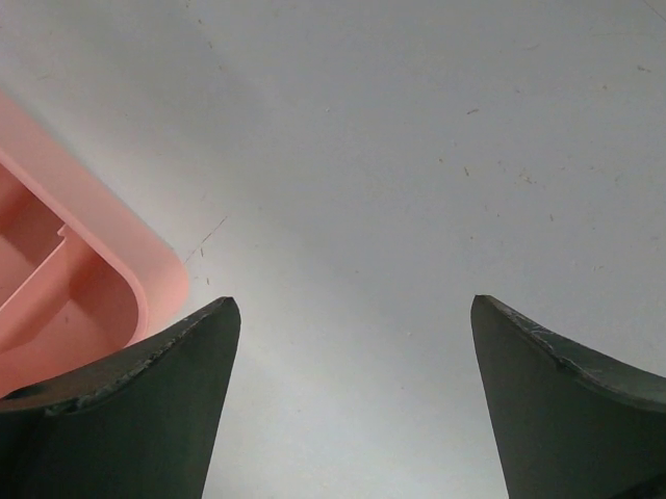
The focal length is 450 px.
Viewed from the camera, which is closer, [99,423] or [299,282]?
[99,423]

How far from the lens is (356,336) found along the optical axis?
29.4 centimetres

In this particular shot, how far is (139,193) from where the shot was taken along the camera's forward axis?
29.3cm

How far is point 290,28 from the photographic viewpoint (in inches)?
10.99

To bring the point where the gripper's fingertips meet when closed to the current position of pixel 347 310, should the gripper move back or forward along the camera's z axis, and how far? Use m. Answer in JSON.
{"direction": "forward", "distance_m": 0.144}

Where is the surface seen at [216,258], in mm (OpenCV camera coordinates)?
(-75, 6, 295)

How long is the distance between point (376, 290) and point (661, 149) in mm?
204

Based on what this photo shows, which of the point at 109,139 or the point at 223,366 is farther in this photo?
the point at 109,139

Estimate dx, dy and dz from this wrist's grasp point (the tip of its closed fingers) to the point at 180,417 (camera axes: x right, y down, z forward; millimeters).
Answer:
(-42, 19, -45)

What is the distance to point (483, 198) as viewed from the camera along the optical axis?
0.281 m

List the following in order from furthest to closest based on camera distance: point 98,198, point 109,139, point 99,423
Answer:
point 109,139
point 98,198
point 99,423

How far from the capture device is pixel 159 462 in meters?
0.094

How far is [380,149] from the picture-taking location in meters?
0.282

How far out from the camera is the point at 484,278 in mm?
286

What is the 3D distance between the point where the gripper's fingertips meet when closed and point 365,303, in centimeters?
14.4

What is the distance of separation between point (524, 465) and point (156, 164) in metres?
0.268

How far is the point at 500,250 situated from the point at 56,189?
0.822ft

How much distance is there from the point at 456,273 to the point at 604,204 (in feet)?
0.344

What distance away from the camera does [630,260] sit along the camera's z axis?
0.916ft

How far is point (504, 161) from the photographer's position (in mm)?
278

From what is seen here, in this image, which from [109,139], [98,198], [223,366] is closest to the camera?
[223,366]

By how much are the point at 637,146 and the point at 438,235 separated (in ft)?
0.455

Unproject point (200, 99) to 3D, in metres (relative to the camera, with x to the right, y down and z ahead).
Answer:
(-0.083, -0.095, 0.286)

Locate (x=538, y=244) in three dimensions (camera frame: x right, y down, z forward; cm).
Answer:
(13.3, -0.3, 28.2)

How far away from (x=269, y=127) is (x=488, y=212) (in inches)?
5.90

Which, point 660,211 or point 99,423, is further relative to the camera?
point 660,211

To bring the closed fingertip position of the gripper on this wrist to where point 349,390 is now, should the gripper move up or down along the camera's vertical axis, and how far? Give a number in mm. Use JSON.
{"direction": "down", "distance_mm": 75}
